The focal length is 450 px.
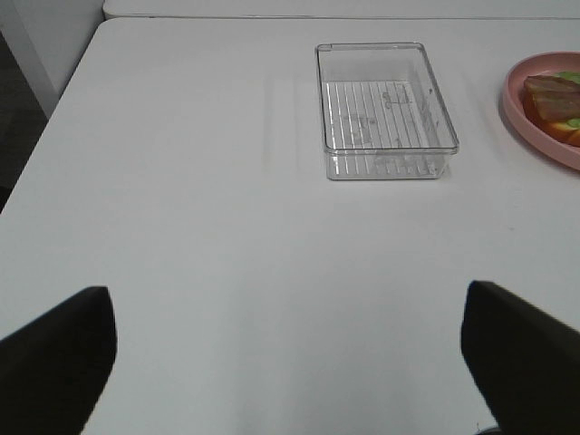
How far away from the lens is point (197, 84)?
583 millimetres

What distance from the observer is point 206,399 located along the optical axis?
1.098 ft

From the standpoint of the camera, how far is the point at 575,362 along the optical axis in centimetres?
7.9

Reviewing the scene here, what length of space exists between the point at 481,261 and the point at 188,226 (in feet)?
0.910

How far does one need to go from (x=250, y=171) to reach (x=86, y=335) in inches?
15.19

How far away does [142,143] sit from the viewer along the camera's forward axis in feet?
1.679

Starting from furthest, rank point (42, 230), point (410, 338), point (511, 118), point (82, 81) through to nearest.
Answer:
point (82, 81), point (511, 118), point (42, 230), point (410, 338)

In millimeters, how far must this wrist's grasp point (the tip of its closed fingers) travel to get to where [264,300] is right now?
273

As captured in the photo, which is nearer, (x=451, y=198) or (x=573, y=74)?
(x=451, y=198)

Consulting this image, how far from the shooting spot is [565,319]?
14.84 inches

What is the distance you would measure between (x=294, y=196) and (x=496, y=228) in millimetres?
200

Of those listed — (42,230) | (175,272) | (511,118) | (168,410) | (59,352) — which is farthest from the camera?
(511,118)

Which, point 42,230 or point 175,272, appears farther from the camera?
point 42,230

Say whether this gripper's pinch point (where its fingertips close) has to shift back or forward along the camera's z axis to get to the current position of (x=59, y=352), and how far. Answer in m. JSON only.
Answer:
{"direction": "back", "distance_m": 0.028}

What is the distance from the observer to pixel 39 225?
17.21 inches

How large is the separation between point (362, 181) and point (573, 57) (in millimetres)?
341

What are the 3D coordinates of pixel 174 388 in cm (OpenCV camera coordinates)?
(-8.6, 14.4, 34.0)

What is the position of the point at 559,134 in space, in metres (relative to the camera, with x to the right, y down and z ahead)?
(0.300, -0.070, 0.499)

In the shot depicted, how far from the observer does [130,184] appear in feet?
1.546

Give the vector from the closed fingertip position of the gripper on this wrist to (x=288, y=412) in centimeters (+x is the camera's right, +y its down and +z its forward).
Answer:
(0.0, 12.5, 20.8)

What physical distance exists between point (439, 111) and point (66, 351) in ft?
1.509

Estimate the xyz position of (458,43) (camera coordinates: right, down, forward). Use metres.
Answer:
(0.243, -0.221, 0.645)

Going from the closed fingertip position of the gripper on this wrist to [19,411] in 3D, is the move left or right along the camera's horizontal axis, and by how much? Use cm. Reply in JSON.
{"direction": "left", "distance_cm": 4.8}

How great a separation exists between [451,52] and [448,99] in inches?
4.23

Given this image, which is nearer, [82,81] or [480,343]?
[480,343]

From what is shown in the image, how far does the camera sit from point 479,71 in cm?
60.3

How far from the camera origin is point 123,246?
0.422m
